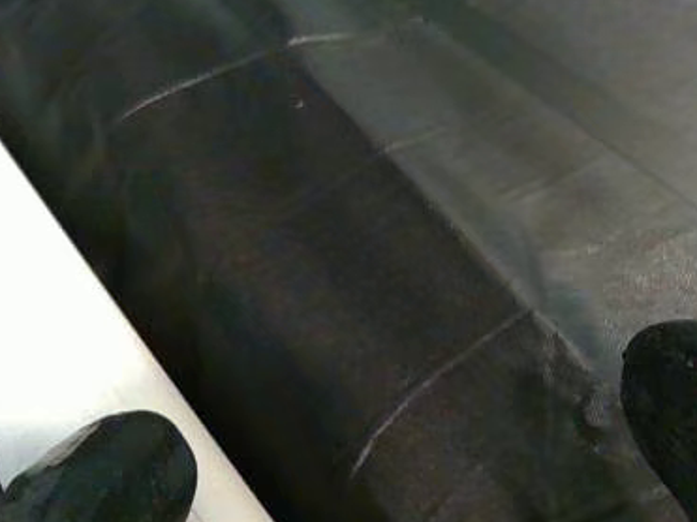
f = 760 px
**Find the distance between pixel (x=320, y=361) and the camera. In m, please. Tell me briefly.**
In this image, the depth of pixel (x=320, y=361) is roughly 0.128 m.

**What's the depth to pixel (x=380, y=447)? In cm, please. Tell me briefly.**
Measured from the camera, pixel (x=380, y=447) is 11.8 cm away.

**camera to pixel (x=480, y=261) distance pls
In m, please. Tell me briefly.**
Along the camera's viewing axis, pixel (x=480, y=261) is 0.141 m out.

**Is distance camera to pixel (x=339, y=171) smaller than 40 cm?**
Yes.

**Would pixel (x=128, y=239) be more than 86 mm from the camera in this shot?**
Yes.

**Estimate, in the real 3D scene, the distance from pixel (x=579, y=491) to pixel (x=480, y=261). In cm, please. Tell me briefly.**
The real-world distance between pixel (x=579, y=491) and pixel (x=480, y=261) is approximately 4.5 cm.

